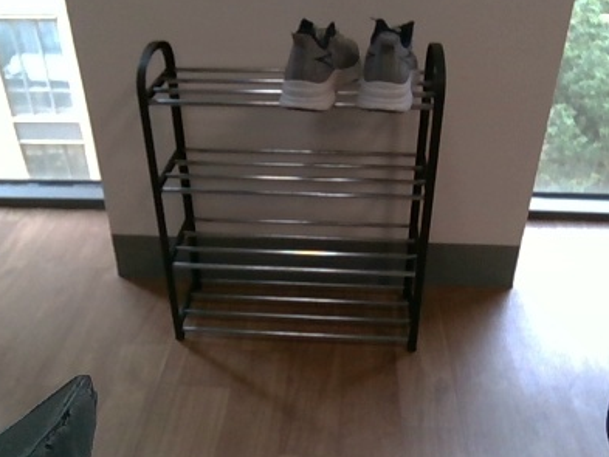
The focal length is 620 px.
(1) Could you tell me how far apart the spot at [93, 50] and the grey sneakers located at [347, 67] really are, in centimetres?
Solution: 48.9 centimetres
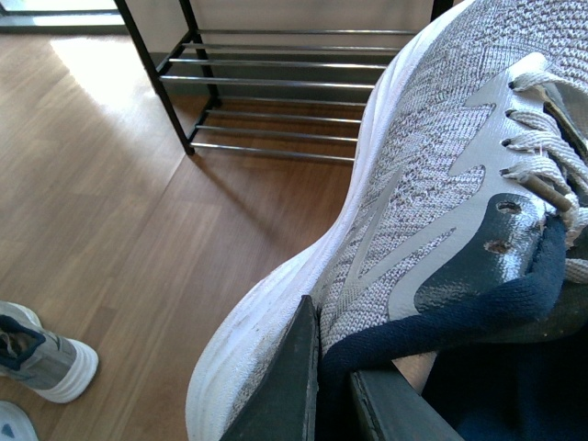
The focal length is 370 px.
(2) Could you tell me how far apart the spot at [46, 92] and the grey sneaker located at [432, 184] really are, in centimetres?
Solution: 143.1 centimetres
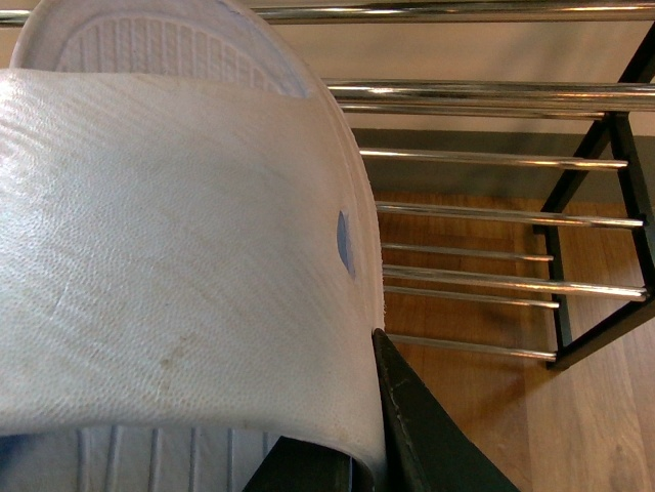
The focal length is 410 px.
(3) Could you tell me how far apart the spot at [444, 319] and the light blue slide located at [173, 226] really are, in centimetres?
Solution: 55.5 centimetres
